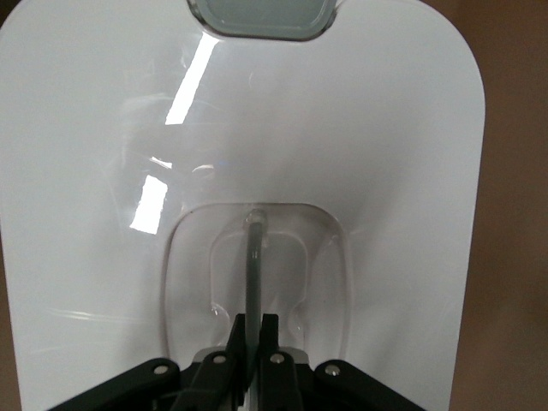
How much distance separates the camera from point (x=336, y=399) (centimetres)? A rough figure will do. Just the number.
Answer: 10
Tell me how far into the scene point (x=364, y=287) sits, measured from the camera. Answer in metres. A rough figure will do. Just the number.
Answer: 0.20
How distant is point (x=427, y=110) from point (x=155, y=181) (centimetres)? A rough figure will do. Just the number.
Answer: 15
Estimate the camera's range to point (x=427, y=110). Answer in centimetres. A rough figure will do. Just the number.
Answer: 18
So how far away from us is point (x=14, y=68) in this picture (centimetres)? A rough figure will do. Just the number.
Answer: 15
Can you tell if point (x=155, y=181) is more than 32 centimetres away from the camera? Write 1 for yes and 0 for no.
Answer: 0
